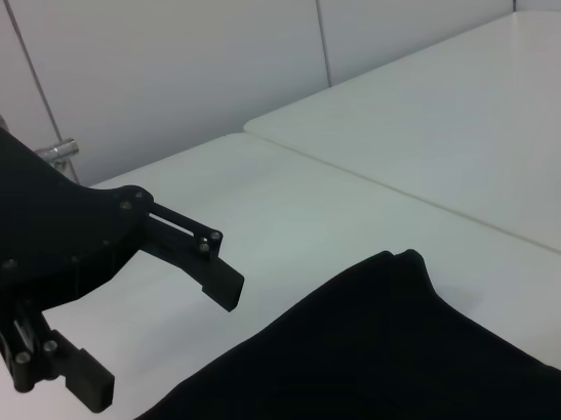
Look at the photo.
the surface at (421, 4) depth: 1.003 metres.
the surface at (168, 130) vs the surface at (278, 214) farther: The surface at (168, 130).
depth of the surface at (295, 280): 0.495 metres.
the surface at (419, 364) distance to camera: 0.373 metres.
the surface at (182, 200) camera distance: 0.688 metres.
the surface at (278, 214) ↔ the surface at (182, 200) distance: 0.134 metres.
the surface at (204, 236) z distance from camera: 0.349 metres.
